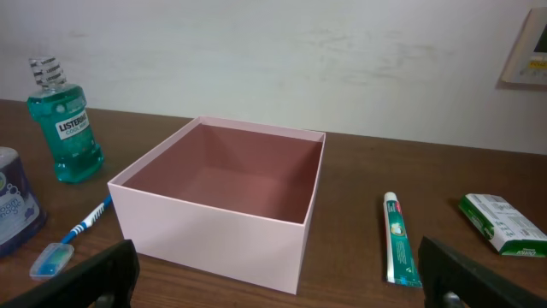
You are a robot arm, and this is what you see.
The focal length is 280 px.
1. If the gripper visits the toothpaste tube at pixel column 403, row 275 and then comes home, is the homeward part of the trip rightward as seen from the wrist camera?
no
2. In the horizontal range covered by the toothpaste tube at pixel column 403, row 275 and the teal Listerine mouthwash bottle at pixel column 55, row 103, is the teal Listerine mouthwash bottle at pixel column 55, row 103 at the left or right end?
left
3. Starting from the middle of the photo, should the arm slide left or right to touch the teal Listerine mouthwash bottle at pixel column 55, row 103?
left
4. If the gripper moved right, as seen from its wrist camera, would that carry it toward the green packet at pixel column 515, row 236?
yes
